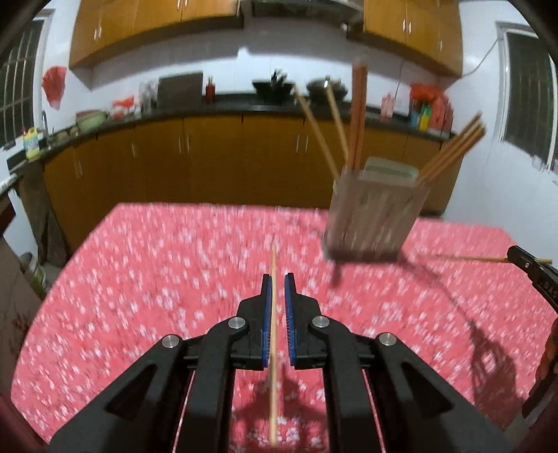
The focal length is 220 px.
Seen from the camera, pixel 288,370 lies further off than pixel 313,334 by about 11.0 cm.
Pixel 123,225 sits 35.1 cm from the camera.
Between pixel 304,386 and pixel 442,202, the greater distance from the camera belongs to pixel 442,202.
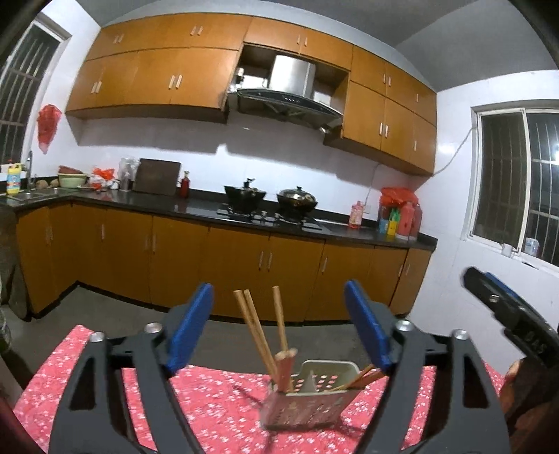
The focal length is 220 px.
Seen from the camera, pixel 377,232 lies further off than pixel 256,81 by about 28.0 cm.
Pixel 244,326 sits 144.7 cm from the camera.
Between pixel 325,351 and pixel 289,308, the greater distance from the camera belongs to pixel 289,308.
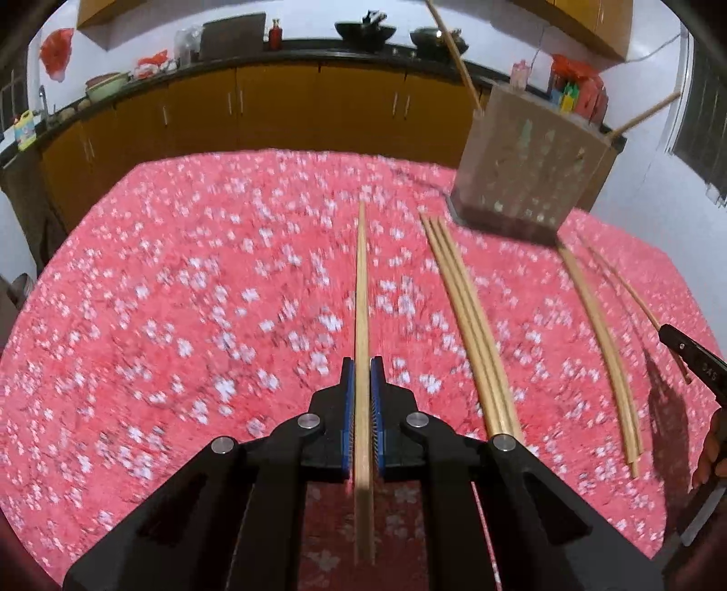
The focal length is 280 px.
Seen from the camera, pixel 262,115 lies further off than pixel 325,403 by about 96.1 cm.
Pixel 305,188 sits 26.9 cm from the camera.
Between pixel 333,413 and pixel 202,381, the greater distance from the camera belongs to pixel 202,381.
